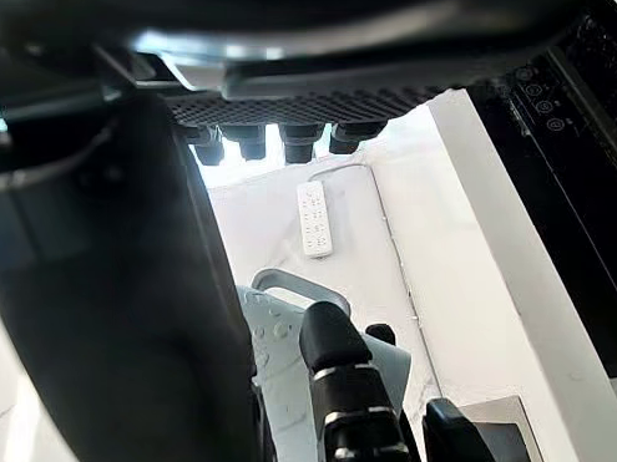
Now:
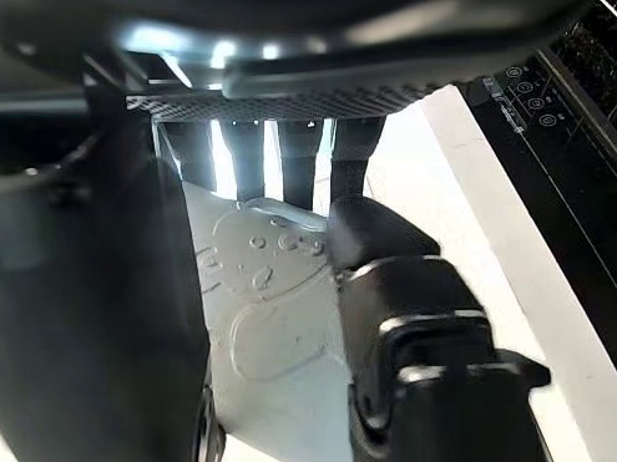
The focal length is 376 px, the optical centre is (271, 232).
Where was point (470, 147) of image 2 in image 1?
[474, 147]
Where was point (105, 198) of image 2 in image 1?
moved
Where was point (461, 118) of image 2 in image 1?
[467, 118]
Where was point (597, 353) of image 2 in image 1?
[588, 356]
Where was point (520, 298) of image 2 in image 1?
[516, 300]
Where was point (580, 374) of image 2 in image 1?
[571, 376]
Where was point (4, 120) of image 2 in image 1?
on the gripper
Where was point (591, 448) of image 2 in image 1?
[577, 449]
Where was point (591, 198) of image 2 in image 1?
[593, 202]
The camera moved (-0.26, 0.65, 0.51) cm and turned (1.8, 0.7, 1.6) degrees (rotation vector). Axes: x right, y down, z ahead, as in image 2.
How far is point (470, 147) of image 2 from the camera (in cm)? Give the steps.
Same point in image 1: (474, 147)
Lens distortion: small
Without the rotation = (474, 147) rotated by (-1.8, -0.7, -1.6) degrees = (465, 154)
Parallax in y = 154 - 147 = 7 px, too small to triangulate
Depth by eye ≈ 35.7 cm
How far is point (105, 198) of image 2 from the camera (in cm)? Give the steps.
Same point in image 1: it moved, so can't triangulate
Depth by eye ≈ 5.1 cm
